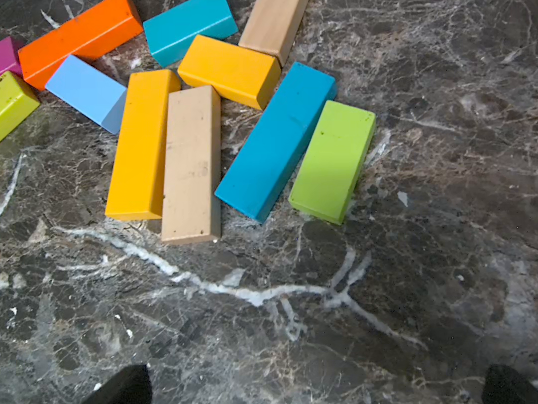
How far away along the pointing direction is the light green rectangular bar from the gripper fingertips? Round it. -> 11 cm
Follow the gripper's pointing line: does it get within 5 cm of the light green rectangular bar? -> Yes
